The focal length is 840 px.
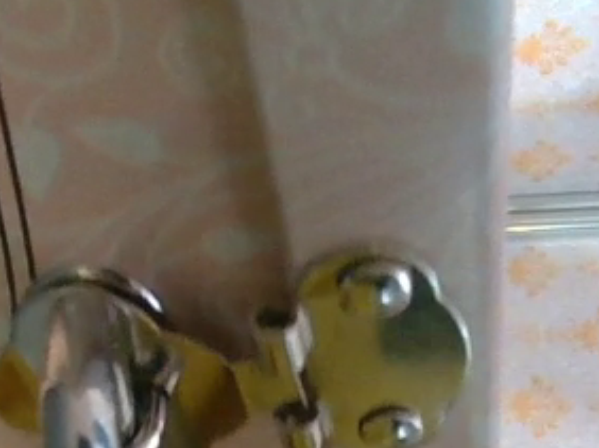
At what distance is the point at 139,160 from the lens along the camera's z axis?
6.5 cm

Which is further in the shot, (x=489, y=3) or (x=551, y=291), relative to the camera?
(x=551, y=291)

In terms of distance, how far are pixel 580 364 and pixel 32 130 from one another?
31.80 inches

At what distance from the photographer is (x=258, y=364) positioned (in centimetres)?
7.4

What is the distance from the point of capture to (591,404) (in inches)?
30.92

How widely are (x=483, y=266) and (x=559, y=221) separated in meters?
0.838

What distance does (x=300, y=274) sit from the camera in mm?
70

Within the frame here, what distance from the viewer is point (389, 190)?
0.066 metres

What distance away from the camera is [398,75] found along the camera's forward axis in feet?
0.201

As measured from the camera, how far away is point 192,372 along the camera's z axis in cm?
7.3

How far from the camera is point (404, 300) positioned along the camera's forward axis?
0.231ft

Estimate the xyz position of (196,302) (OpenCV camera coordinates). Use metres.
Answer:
(-0.009, 0.007, 0.072)

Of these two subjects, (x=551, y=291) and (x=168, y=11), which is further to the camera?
(x=551, y=291)

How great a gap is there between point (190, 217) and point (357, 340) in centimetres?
1.8

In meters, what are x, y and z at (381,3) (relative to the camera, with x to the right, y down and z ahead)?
(0.005, -0.014, 0.058)

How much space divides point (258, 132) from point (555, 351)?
2.636 feet

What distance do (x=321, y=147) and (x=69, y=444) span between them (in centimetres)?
2.9

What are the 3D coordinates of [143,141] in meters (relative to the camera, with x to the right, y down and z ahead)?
(-0.012, -0.006, 0.064)

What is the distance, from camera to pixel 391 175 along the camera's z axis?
66 millimetres
